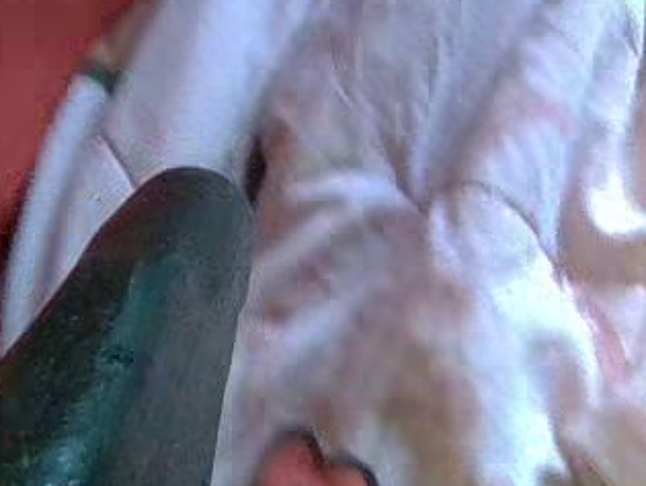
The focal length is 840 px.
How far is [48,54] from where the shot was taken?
0.887 feet

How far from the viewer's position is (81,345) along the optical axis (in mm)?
69

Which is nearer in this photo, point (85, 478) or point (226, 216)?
point (85, 478)

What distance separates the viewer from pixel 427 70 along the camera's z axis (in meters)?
0.273

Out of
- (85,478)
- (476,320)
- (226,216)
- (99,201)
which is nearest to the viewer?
(85,478)

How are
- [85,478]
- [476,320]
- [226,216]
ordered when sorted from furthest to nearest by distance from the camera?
[476,320], [226,216], [85,478]

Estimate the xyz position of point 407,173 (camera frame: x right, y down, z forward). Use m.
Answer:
(0.028, -0.023, 0.271)

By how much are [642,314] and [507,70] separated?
0.306 feet

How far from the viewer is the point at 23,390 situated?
0.066 metres

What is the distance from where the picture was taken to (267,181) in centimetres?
28.7

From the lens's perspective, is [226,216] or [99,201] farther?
[99,201]

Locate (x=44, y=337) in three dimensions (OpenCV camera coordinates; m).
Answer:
(-0.022, 0.007, 0.070)

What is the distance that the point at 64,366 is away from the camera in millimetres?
67

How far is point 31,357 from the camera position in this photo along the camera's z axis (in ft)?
0.224

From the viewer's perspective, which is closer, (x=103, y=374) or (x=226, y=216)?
(x=103, y=374)

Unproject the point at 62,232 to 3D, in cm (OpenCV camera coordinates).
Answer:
(-8.3, -0.4, 27.5)

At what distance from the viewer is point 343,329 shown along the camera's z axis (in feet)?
0.859

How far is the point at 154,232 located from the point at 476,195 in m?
0.188

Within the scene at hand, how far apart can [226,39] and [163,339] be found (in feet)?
0.807

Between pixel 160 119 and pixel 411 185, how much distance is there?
0.297ft

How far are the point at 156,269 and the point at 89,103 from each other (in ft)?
0.777

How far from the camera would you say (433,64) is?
0.273 metres

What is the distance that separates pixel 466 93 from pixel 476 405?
0.103 metres
